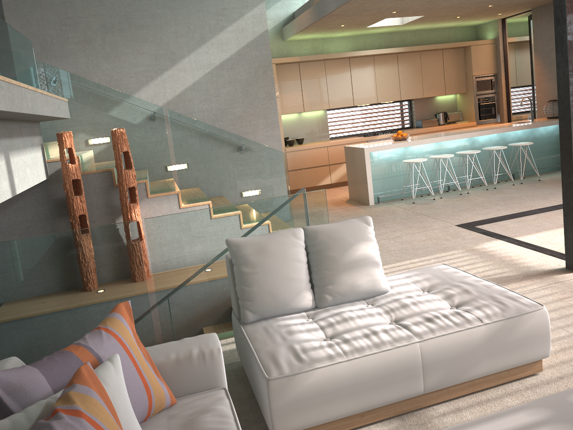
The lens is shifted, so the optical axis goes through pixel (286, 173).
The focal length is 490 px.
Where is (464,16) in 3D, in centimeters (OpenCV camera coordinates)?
(334, -294, 928)

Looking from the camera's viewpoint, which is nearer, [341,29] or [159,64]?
[159,64]

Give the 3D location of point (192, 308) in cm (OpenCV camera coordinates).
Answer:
(-67, 97, 353)

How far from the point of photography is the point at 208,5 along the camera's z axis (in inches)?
265

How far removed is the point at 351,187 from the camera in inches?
326

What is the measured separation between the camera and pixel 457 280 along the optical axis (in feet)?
10.4

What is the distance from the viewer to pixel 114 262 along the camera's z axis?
3357mm

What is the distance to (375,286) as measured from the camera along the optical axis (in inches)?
120

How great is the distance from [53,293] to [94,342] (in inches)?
61.9

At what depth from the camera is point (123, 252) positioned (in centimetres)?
337

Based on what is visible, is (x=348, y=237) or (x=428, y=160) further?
(x=428, y=160)

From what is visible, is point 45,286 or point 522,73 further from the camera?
point 522,73

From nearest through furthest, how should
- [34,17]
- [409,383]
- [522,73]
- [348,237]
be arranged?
[409,383] < [348,237] < [34,17] < [522,73]

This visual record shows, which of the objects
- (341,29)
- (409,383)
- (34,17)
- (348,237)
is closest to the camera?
(409,383)

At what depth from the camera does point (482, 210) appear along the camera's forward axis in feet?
21.4

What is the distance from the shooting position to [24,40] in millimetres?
4461

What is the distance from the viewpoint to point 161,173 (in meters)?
5.46

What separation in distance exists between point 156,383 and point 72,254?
155 cm

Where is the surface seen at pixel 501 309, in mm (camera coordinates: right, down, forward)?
(1161, 733, 2668)

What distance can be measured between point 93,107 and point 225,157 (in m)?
1.49

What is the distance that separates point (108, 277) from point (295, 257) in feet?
4.38

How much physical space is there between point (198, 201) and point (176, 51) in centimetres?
228

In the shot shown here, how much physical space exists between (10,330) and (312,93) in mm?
7257
